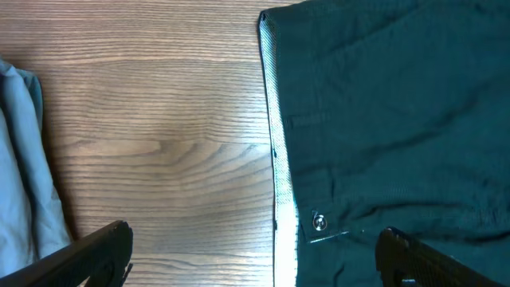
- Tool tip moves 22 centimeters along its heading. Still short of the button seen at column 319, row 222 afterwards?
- no
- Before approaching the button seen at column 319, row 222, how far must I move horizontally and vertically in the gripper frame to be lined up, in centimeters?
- right by 7.1 centimeters and down by 13.2 centimeters
